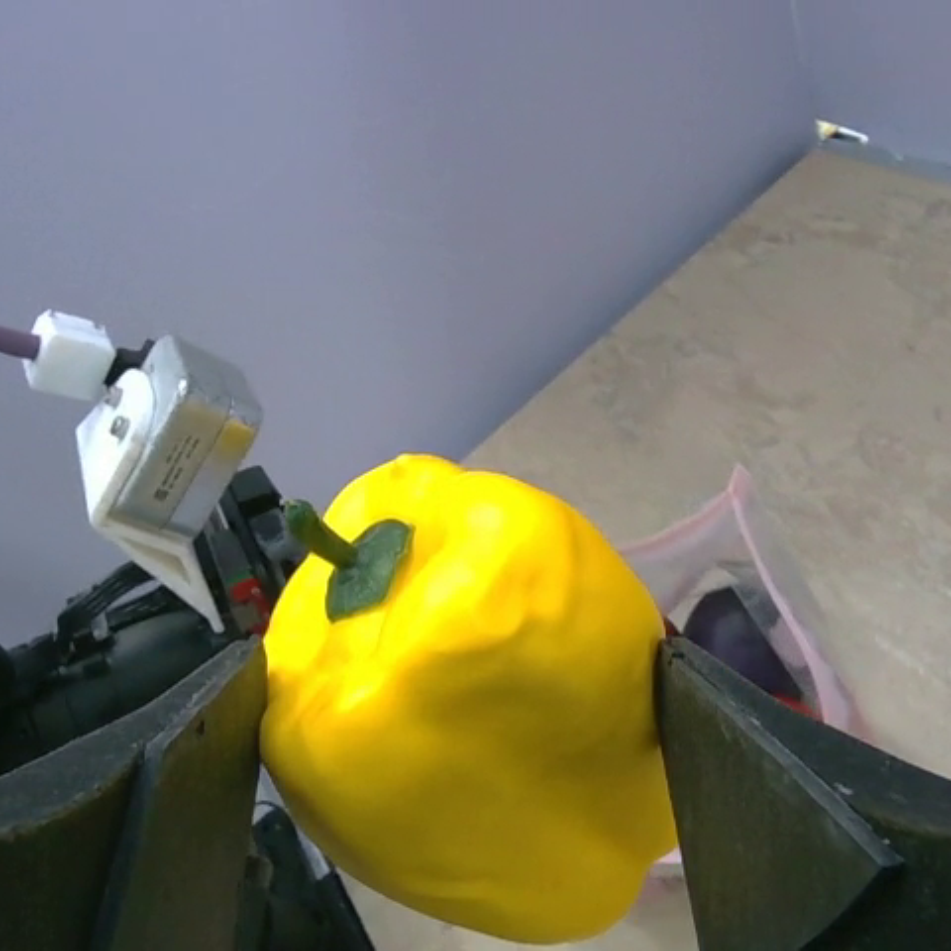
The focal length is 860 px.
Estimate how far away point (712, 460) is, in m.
0.644
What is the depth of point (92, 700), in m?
0.258
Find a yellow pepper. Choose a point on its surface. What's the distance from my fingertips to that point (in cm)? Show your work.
Where the fingertips would meet: pixel (464, 639), depth ≈ 14.8 cm
Yellow pepper: pixel (462, 753), depth ≈ 12.1 cm
Ahead = object depth - fingertip depth = 12.1 - 14.8 = -2.7 cm
Right of the fingertips ≈ 0.0 cm
Down from the fingertips ≈ 1.1 cm
Distance = √(ahead² + right² + down²) = √((-2.7)² + 0.0² + 1.1²) = 2.9 cm
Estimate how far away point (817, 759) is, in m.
0.083
